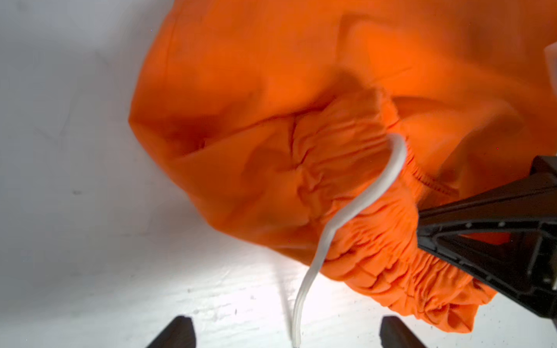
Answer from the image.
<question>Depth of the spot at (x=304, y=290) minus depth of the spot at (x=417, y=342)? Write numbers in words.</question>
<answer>Seven centimetres.</answer>
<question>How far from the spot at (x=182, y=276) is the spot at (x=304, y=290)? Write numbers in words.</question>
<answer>Seven centimetres.</answer>
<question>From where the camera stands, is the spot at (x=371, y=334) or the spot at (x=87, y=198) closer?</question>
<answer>The spot at (x=87, y=198).</answer>
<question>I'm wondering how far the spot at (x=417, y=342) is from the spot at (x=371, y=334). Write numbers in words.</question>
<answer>Twelve centimetres.</answer>
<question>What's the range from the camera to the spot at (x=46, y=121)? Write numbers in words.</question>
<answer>Eleven centimetres.</answer>
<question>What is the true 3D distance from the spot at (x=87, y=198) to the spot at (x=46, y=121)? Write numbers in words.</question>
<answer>Three centimetres.</answer>
